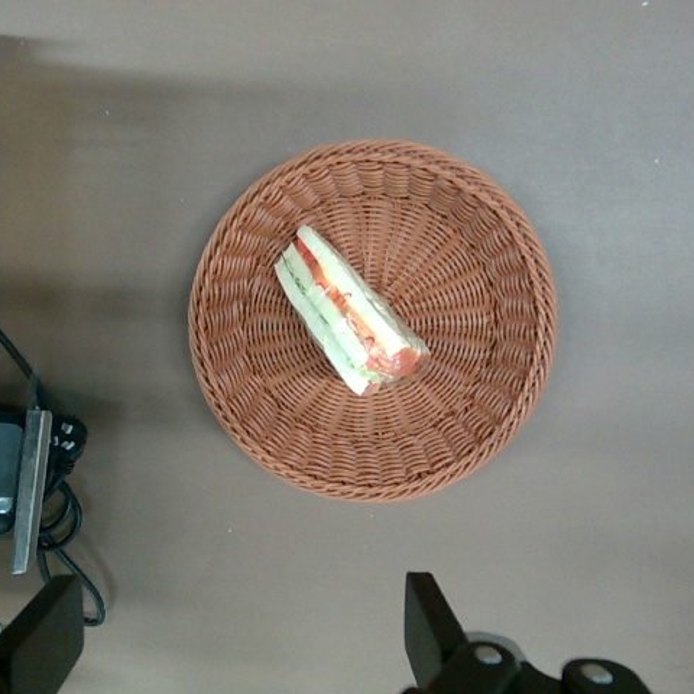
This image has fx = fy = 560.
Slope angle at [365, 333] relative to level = 34°
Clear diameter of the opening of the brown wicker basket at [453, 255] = 27.5 cm
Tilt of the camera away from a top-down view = 11°
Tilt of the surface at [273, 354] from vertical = 90°
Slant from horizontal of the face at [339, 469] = 52°
